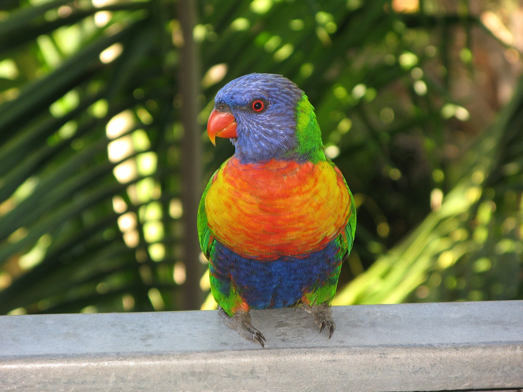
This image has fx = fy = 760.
From the camera, how far is the surface at (x=499, y=321)?
Options: 20.2 centimetres | 43.9 centimetres
43.9 centimetres
From the camera, how far is the bird?
Options: 43.0 centimetres | 22.8 centimetres | 81.0 centimetres | 152.8 centimetres
43.0 centimetres
From the camera, how far is the surface at (x=434, y=308)?
Options: 67.8 centimetres | 100.5 centimetres | 45.8 centimetres | 30.9 centimetres
45.8 centimetres
